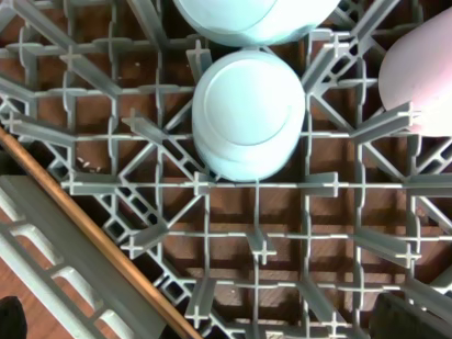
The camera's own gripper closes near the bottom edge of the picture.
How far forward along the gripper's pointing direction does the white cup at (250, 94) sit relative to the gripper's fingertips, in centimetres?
11.1 centimetres.
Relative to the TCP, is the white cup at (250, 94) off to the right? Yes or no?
Yes.
